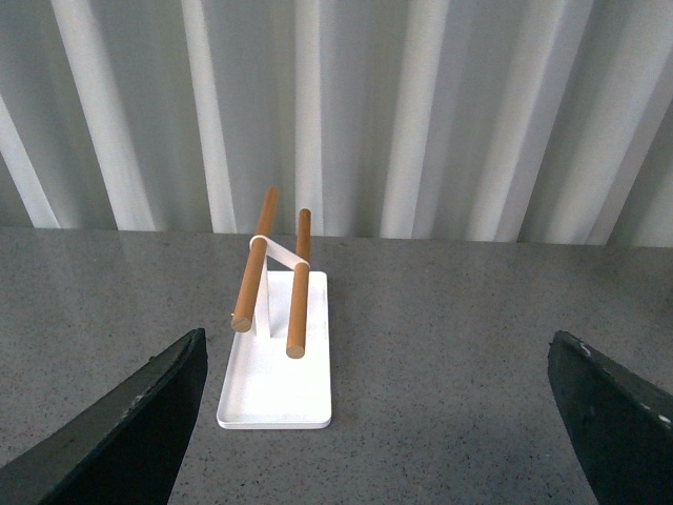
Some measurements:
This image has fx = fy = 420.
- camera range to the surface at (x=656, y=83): 22.4 inches
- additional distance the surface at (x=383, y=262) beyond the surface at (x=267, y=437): 10.5 inches
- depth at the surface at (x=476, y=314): 21.9 inches
